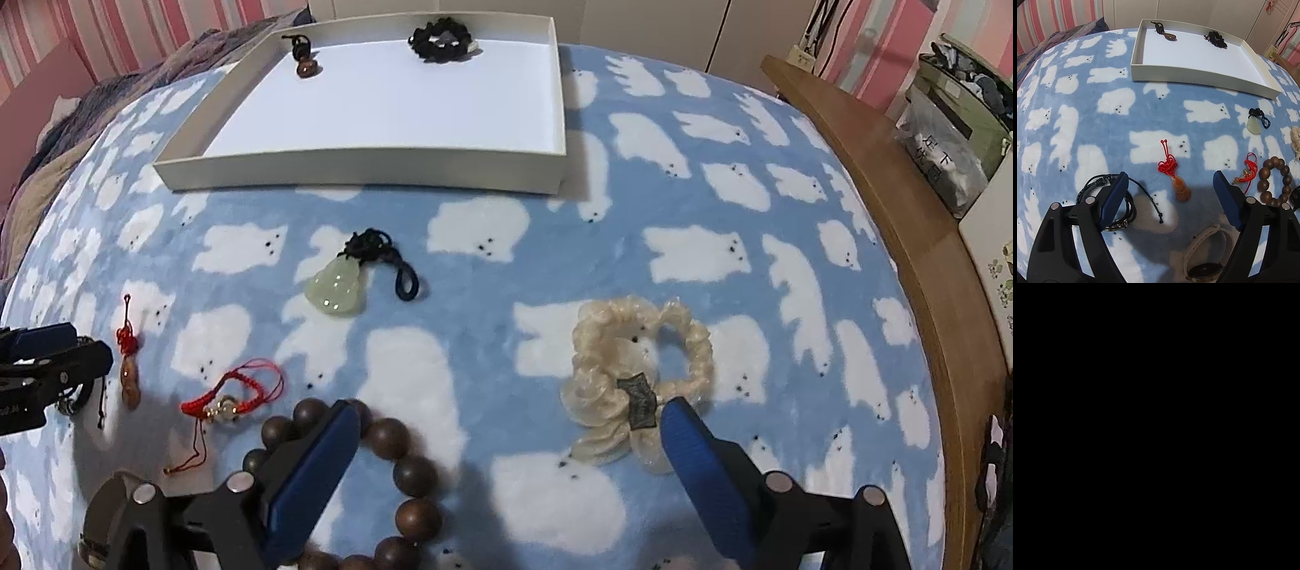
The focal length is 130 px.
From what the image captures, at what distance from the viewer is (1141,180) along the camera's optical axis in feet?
0.495

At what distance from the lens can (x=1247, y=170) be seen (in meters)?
0.163

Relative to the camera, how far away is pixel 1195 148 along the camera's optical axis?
0.558 feet

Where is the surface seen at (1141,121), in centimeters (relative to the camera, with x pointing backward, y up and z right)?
(-17.8, 2.7, -2.2)

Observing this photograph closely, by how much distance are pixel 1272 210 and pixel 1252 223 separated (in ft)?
0.092

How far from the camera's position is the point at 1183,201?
14.5cm

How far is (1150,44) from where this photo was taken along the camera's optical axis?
0.817 ft

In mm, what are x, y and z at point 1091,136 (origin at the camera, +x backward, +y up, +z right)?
(-164, 6, -90)

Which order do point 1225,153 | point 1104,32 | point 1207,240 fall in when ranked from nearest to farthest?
1. point 1207,240
2. point 1225,153
3. point 1104,32

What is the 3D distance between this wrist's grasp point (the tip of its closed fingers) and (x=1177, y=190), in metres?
0.029

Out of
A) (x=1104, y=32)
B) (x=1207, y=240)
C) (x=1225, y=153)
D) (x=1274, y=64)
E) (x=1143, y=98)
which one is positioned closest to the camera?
(x=1207, y=240)

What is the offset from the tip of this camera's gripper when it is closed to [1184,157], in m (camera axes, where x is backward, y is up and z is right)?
(-0.034, 0.012, 0.021)

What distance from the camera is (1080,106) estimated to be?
178mm

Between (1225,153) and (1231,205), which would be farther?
(1225,153)

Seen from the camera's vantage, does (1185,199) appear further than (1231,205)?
Yes

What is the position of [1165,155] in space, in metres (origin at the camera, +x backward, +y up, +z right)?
(-0.164, -0.017, 0.009)

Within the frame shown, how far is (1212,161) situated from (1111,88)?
0.186 m

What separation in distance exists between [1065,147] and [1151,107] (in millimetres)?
136

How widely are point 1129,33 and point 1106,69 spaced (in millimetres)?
164

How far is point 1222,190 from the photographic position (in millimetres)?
90

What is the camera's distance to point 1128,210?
0.429ft

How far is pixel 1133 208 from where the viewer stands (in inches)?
5.30

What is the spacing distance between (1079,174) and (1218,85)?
258 mm

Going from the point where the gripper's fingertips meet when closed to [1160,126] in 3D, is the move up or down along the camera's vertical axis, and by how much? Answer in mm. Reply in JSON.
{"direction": "up", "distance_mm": 52}

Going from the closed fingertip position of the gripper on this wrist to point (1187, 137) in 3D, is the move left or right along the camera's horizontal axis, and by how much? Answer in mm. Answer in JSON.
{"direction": "right", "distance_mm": 27}

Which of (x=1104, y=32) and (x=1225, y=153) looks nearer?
(x=1225, y=153)

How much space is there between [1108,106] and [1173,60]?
15.5cm
